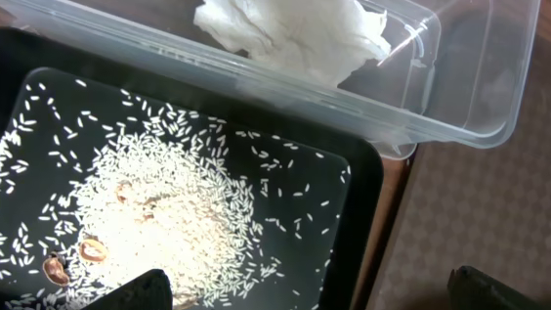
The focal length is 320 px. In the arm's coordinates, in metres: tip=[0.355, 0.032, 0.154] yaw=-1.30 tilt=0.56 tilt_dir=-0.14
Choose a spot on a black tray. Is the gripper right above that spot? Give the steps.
Black tray: pixel (26, 53)
Going straight down, the gripper lands at: (258, 225)
Error right in the image ≈ -0.153 m
Error up in the image ≈ 0.116 m
Image right, in the arm's axes = (cos(yaw), sin(yaw)) = (cos(-1.30), sin(-1.30)) = (0.267, -0.964)
Image up, in the arm's axes = (-sin(yaw), cos(yaw)) = (0.964, 0.267)
Move = error right × image right + error up × image up = -0.153 × (0.267, -0.964) + 0.116 × (0.964, 0.267) = (0.071, 0.178) m
New position = tip + move = (0.355, 0.032) + (0.071, 0.178) = (0.426, 0.210) m
Length of the move = √(0.071² + 0.178²) = 0.192 m
Lined up (within 0.02 m)? 0.192 ≥ 0.02, so no
